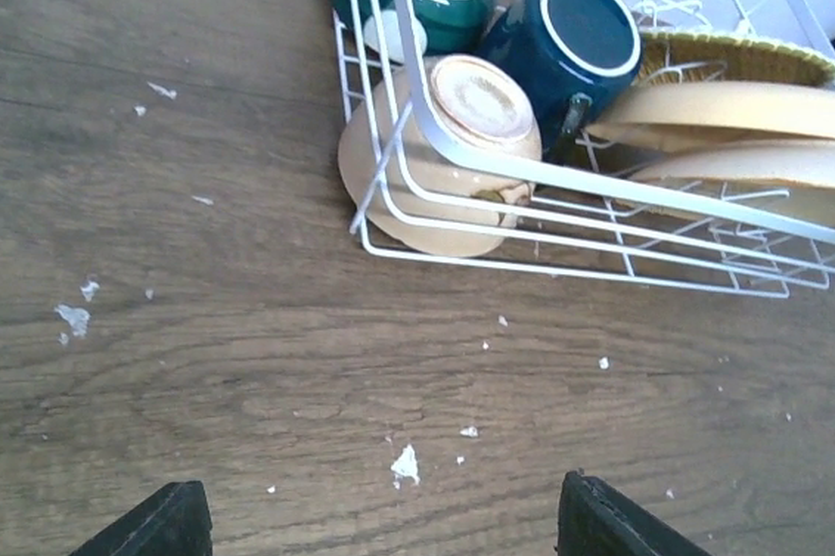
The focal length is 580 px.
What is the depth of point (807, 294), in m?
0.513
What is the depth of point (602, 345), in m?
0.373
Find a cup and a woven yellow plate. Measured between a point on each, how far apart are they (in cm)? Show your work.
Cup: pixel (567, 39), depth ≈ 31.8 cm
Woven yellow plate: pixel (753, 58), depth ≈ 34.9 cm
Gap in the image plane ≈ 12.4 cm
Depth gap = 34.9 − 31.8 = 3.1 cm
Total distance = √(gap in the image plane² + depth gap²) = √(12.4² + 3.1²) = 12.8 cm
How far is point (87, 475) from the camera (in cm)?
22.2
